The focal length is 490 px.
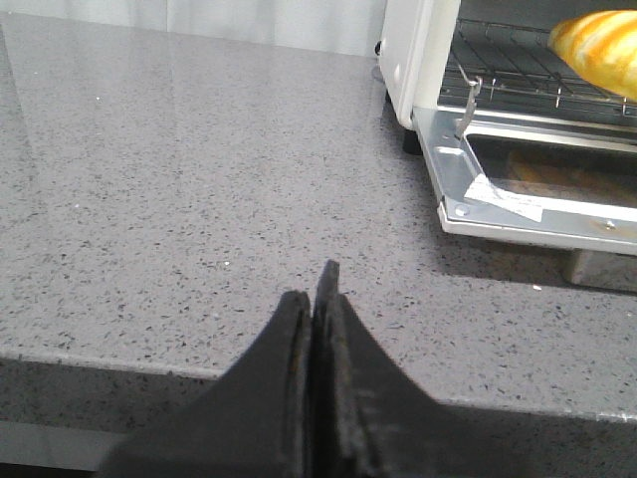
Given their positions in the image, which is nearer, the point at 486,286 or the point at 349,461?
the point at 349,461

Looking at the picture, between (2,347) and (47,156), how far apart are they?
0.180 meters

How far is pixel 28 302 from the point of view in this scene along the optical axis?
0.206m

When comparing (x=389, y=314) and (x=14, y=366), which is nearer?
(x=14, y=366)

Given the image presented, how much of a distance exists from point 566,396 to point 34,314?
0.701ft

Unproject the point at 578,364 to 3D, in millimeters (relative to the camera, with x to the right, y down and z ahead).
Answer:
(108, 62, 205)

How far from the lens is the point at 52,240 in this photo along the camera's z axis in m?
0.246

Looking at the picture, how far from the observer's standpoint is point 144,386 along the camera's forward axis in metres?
0.185

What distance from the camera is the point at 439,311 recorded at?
22.6 centimetres

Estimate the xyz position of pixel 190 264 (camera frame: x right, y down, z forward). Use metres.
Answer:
(-0.063, 0.023, 0.240)

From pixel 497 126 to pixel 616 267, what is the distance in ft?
0.472

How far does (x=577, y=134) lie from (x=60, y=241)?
347 millimetres

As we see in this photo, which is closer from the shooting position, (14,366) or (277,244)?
(14,366)

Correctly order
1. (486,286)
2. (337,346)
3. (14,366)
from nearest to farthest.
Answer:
(337,346) → (14,366) → (486,286)

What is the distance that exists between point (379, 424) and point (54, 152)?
0.337 m

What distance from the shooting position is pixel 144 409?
189mm

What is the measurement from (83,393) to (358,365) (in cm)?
14.8

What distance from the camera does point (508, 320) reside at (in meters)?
0.226

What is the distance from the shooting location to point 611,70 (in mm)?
312

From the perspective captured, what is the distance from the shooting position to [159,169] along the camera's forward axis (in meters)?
0.328

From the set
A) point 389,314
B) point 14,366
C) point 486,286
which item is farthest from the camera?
point 486,286

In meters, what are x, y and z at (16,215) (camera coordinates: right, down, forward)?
(-0.161, -0.001, 0.262)

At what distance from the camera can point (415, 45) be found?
353mm
